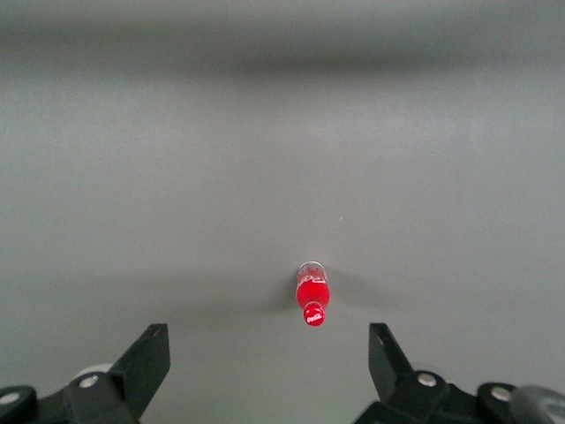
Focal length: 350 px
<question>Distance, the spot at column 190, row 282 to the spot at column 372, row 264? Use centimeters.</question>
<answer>Roughly 33.5 cm</answer>
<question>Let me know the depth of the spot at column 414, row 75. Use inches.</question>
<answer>Roughly 23.1 in</answer>
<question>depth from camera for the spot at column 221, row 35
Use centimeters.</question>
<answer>Roughly 58.3 cm</answer>
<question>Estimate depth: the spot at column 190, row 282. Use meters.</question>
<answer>Roughly 0.646 m</answer>
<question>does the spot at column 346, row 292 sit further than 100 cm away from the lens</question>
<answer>No</answer>
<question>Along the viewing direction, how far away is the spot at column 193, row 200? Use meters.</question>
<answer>Roughly 0.624 m</answer>
